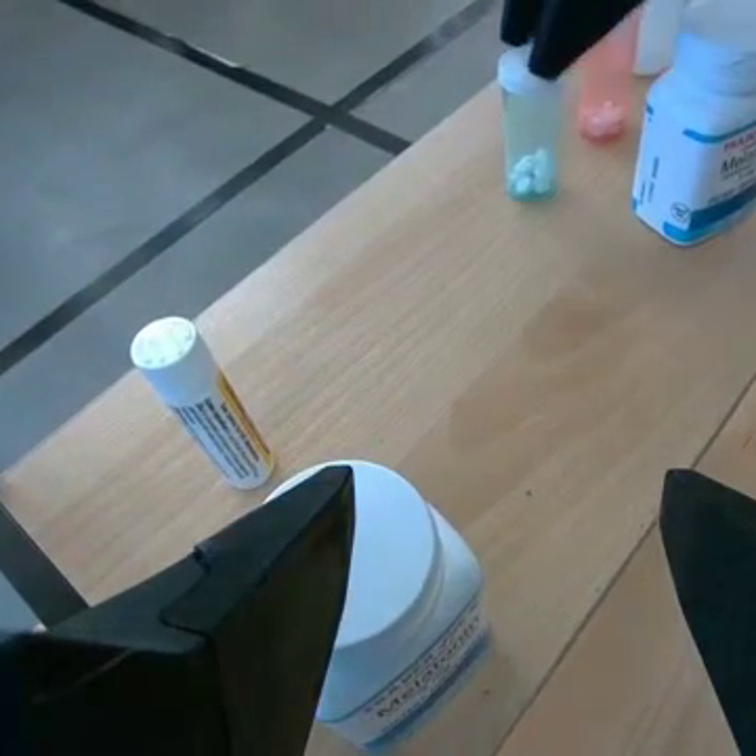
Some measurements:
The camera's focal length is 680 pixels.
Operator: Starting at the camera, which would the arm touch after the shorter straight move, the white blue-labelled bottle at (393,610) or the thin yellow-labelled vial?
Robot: The white blue-labelled bottle.
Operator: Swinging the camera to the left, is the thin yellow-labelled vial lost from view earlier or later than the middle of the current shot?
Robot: Later.
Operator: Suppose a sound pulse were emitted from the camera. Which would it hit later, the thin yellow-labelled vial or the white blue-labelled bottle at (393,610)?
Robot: The thin yellow-labelled vial.
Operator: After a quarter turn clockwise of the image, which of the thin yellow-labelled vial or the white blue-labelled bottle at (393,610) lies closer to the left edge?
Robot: The white blue-labelled bottle.
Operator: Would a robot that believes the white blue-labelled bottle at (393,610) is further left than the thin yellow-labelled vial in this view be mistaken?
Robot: Yes.
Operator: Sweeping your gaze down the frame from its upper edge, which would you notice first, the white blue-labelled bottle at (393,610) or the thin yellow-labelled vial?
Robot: The thin yellow-labelled vial.
